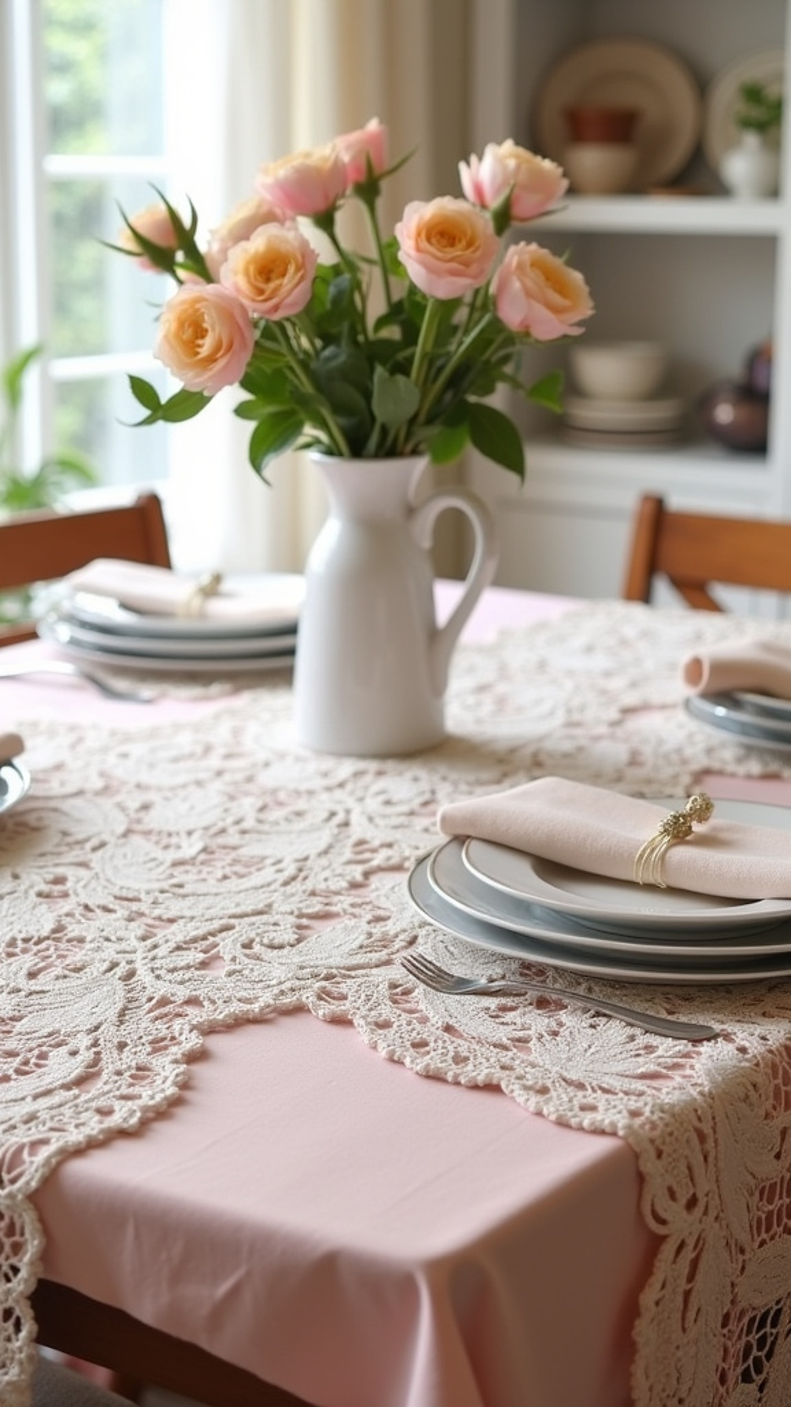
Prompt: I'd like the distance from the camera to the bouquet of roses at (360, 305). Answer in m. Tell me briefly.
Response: The camera is separated from the bouquet of roses at (360, 305) by 2.205 meters.

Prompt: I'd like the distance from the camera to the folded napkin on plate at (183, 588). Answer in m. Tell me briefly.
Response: The camera is separated from the folded napkin on plate at (183, 588) by 2.559 meters.

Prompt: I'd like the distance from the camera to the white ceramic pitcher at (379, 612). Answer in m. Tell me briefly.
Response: The camera is separated from the white ceramic pitcher at (379, 612) by 2.217 meters.

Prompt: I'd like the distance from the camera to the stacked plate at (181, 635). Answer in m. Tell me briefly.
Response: The camera is separated from the stacked plate at (181, 635) by 2.486 meters.

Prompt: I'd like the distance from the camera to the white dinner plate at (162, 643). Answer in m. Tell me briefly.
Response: The camera is separated from the white dinner plate at (162, 643) by 2.488 meters.

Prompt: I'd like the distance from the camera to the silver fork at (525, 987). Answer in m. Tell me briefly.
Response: The camera is separated from the silver fork at (525, 987) by 1.783 meters.

